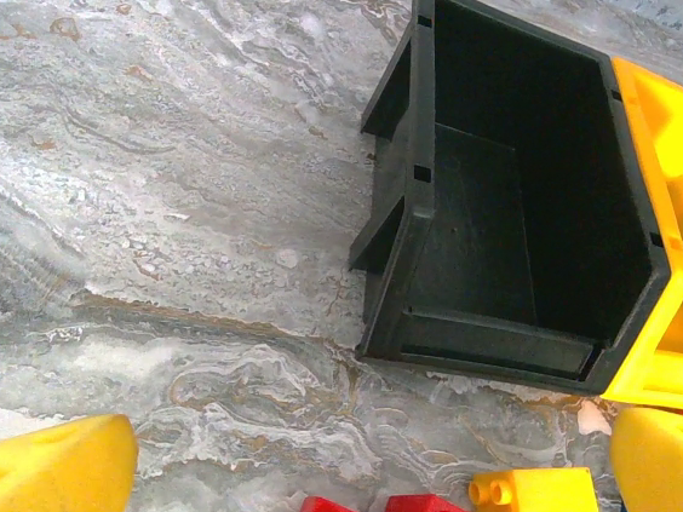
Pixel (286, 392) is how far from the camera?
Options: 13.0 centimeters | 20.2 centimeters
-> 20.2 centimeters
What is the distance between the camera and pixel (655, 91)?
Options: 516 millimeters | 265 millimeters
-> 265 millimeters
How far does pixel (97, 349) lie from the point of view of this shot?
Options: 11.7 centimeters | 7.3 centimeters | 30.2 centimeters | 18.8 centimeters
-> 18.8 centimeters
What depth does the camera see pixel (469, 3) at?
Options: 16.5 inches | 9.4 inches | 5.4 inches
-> 9.4 inches
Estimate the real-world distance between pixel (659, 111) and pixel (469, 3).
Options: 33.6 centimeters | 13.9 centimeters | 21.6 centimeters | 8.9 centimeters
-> 13.9 centimeters
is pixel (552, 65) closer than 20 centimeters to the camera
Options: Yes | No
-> No
